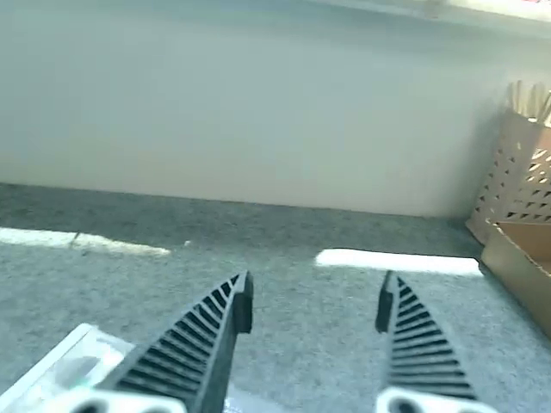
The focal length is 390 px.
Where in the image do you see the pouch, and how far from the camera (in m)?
(70, 366), 0.266 m

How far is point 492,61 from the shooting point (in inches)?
17.97

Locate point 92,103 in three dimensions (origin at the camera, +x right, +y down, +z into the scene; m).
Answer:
(-0.211, -0.113, 0.425)

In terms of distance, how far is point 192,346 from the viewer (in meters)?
0.093

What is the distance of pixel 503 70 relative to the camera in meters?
0.465

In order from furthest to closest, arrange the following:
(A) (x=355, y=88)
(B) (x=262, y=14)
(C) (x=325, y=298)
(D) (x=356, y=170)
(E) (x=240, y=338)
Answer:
(D) (x=356, y=170) > (A) (x=355, y=88) > (B) (x=262, y=14) > (C) (x=325, y=298) > (E) (x=240, y=338)

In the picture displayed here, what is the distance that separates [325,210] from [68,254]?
0.307m

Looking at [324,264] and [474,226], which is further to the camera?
[474,226]

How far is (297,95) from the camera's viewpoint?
0.453 meters

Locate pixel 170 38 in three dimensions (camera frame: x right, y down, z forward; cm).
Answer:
(-12.1, -17.6, 40.6)

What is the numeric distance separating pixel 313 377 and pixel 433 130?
34.7cm

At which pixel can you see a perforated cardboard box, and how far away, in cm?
[516, 190], 47.1 cm

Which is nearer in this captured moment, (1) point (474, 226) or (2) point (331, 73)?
(2) point (331, 73)

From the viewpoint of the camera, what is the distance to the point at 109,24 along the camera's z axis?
0.386 m

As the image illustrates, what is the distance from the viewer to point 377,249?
0.455 meters

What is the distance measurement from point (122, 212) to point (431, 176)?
397 millimetres

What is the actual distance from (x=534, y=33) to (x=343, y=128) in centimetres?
23.3

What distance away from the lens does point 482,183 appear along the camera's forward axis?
0.536 m

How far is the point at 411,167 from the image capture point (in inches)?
20.35
